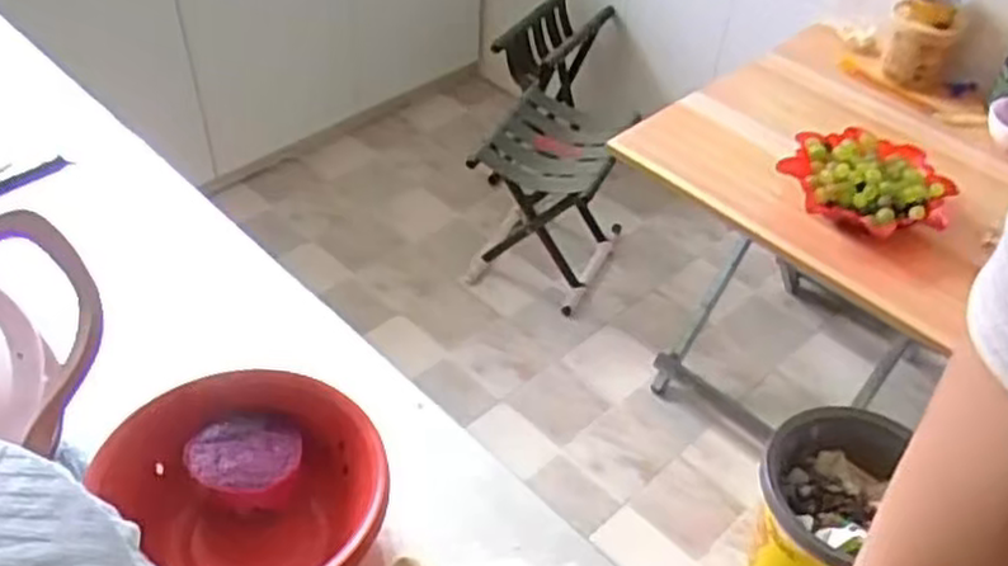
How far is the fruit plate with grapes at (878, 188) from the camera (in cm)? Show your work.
Edges: (776, 163), (946, 222)
Real span ≈ 27.0 cm
Span in pixels = √((946 − 776)² + (222 − 163)²) = 180 px
Focal length ≈ 890 px
Depth = focal length × real span ÷ span in pixels = 890 × 27.0 ÷ 180 = 133.5 cm
